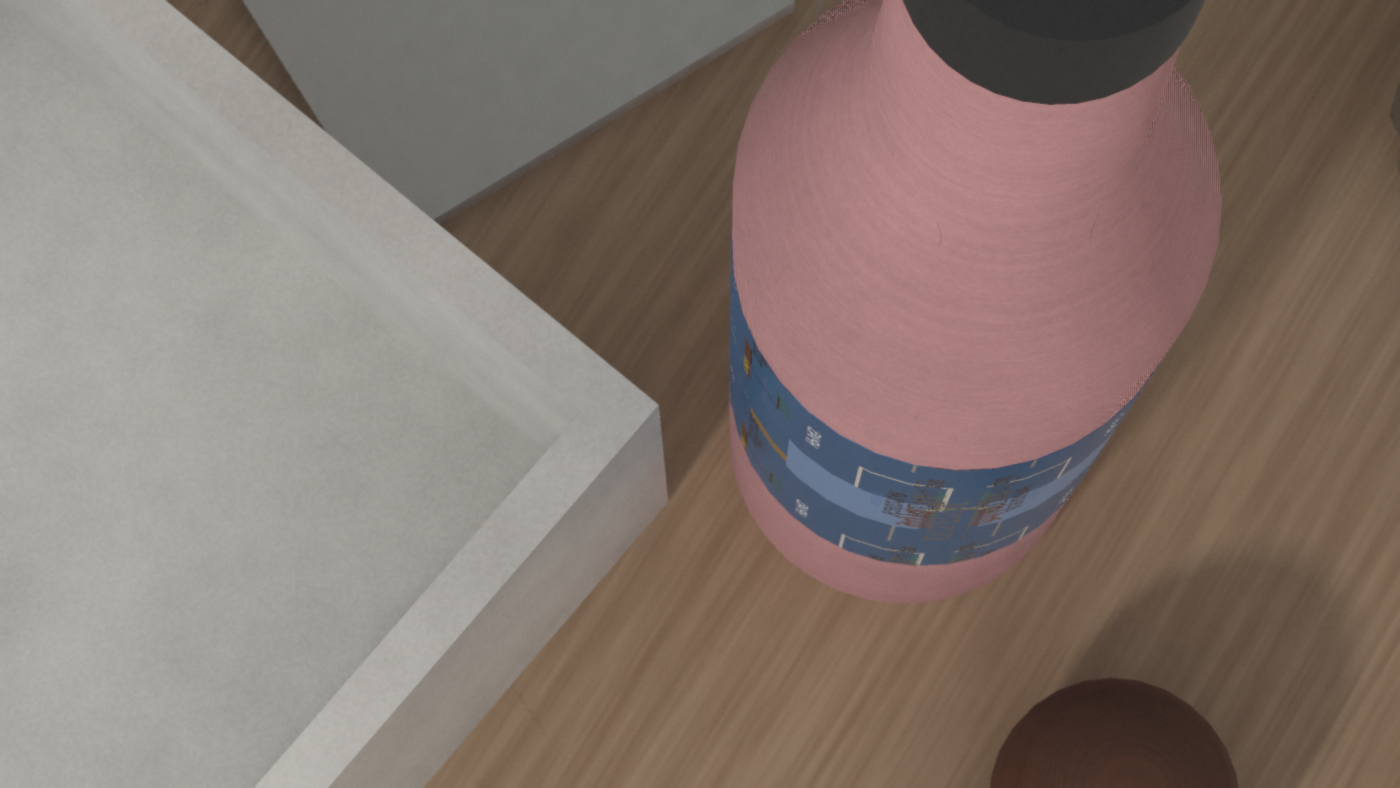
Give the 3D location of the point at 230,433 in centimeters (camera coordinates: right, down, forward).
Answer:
(-8.1, 0.7, 46.2)

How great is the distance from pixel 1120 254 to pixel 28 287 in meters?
0.235

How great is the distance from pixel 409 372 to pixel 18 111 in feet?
0.279

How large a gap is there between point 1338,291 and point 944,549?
10.7 centimetres

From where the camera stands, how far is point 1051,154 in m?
0.268

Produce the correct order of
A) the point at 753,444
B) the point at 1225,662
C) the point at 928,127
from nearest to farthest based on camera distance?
the point at 928,127 → the point at 753,444 → the point at 1225,662

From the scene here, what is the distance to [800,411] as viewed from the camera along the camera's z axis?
1.154 feet

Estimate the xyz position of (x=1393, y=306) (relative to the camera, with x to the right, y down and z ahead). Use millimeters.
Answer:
(121, -15, 469)

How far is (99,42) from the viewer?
0.429 metres

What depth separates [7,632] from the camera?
455 millimetres

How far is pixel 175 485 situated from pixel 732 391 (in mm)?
107

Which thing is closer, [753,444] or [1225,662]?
[753,444]

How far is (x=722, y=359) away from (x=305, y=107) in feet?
0.287

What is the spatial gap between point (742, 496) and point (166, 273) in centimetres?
10.8

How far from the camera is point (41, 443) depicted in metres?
0.462

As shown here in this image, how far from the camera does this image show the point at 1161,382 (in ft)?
1.530

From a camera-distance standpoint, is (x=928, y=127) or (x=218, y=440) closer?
(x=928, y=127)

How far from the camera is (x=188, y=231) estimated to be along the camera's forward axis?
1.544 feet

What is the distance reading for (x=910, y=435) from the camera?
33.1 cm

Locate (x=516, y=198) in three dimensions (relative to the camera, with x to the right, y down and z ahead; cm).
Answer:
(-3.2, -3.5, 47.5)

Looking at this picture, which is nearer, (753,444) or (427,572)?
(753,444)

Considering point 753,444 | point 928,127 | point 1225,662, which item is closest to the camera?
point 928,127

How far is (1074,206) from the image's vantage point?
0.286 metres
